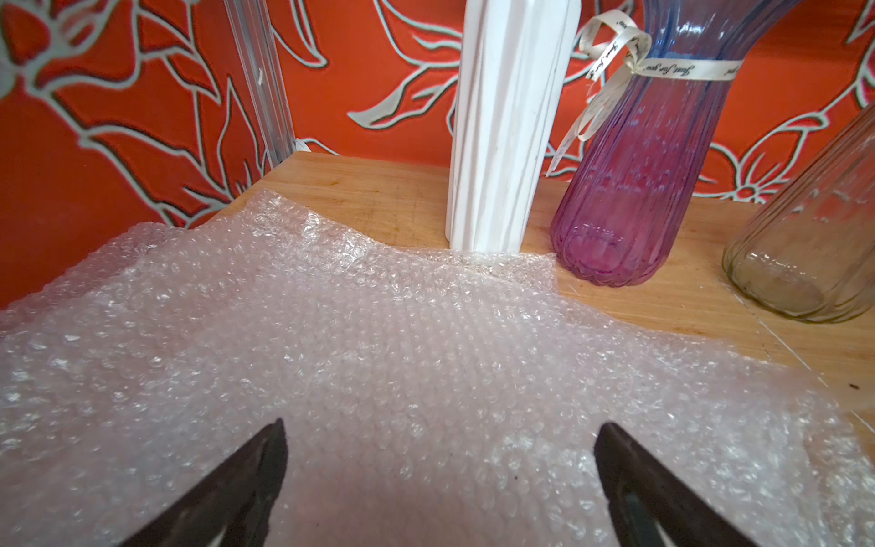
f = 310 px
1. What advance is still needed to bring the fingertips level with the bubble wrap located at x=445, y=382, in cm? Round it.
7 cm
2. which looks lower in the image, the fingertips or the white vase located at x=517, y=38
the fingertips
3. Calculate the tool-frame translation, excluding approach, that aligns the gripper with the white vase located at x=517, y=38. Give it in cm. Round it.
5 cm to the right; 12 cm up
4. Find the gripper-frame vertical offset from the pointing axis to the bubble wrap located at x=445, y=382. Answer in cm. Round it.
6 cm down
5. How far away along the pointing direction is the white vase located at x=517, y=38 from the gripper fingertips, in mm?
172 mm
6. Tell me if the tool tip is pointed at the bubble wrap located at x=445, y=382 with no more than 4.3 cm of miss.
nope
